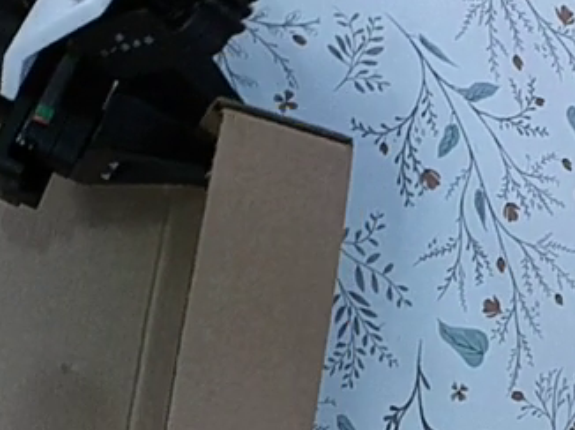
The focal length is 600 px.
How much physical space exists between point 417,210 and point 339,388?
0.333 ft

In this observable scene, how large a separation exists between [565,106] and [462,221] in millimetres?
112

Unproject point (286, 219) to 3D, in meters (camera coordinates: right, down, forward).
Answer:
(0.000, 0.001, 0.201)

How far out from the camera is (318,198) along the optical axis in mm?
206

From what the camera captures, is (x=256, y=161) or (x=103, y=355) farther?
(x=103, y=355)

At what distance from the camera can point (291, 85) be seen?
315mm

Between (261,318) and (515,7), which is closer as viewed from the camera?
(261,318)

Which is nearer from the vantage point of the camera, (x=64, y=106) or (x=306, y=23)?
(x=64, y=106)

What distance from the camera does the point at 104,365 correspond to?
0.268m

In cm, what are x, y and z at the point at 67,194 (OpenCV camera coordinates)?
(-10.7, -1.0, 28.0)

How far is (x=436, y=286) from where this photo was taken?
1.015 ft

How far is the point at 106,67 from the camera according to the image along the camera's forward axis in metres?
0.158

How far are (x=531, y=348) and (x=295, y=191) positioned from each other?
0.193 m

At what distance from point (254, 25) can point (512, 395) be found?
0.812 ft

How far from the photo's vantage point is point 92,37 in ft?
0.478

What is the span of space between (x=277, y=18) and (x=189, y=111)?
135 millimetres

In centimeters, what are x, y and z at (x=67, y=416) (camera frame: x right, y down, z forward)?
(-10.3, 9.5, 26.0)

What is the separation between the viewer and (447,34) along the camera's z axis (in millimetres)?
343

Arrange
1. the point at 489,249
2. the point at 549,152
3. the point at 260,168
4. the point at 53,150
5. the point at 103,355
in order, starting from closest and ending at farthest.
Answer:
the point at 53,150 < the point at 260,168 < the point at 103,355 < the point at 489,249 < the point at 549,152

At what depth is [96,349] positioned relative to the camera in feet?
0.881

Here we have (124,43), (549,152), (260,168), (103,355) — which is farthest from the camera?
(549,152)

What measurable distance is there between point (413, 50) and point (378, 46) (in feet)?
0.072

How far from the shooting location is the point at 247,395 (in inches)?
7.31
